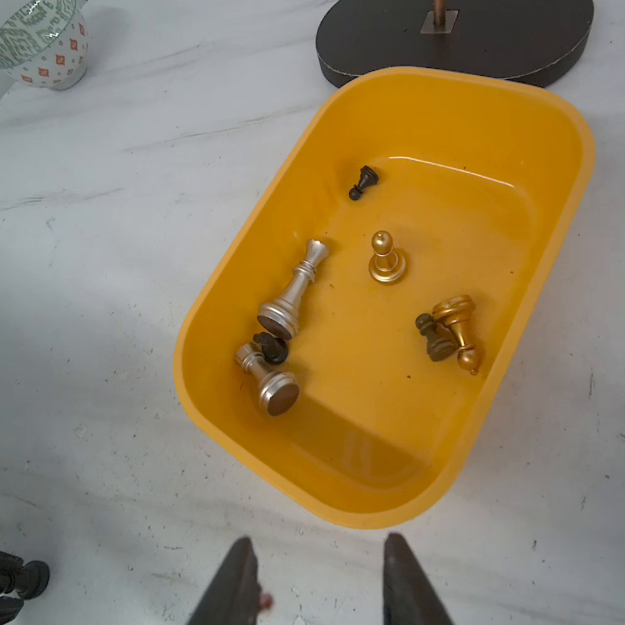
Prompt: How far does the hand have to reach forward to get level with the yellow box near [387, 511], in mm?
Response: To be level with the yellow box near [387, 511], the gripper must still advance 61 millimetres.

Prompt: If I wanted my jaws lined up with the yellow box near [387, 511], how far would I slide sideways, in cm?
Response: The sideways correction needed to align the end effector with the yellow box near [387, 511] is 2.9 centimetres to the right.

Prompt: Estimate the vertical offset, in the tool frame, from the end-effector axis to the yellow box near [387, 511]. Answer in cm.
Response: The TCP, moving up or down in the tool frame to center on the yellow box near [387, 511], needs to go 5.7 centimetres down.

